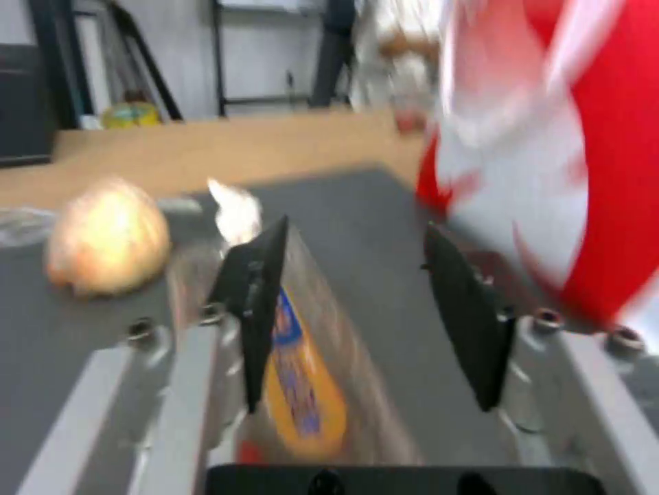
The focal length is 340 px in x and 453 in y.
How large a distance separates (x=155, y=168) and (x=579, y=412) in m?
0.49

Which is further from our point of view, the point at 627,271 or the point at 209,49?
the point at 209,49

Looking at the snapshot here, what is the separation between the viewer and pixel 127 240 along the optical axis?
25.3cm

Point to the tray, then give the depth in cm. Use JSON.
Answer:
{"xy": [364, 399], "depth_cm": 22.9}

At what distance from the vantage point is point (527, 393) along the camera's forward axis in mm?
78

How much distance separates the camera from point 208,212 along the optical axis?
378 millimetres

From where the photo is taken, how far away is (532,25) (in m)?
0.25

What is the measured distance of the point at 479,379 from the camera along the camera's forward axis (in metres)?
0.09

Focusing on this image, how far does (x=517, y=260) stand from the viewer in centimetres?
33.0

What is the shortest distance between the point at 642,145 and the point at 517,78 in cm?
9.1

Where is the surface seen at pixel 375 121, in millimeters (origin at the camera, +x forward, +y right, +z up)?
(762, 101, 216)

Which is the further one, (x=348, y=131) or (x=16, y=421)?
(x=348, y=131)

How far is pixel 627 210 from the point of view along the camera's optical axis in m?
0.24

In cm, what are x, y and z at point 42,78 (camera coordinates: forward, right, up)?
(42.9, -37.3, 16.4)

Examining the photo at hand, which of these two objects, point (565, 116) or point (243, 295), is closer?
point (243, 295)

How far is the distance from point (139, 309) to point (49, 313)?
0.06 meters

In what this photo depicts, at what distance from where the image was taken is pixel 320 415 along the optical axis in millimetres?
210

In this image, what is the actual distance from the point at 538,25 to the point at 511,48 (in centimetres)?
2.3
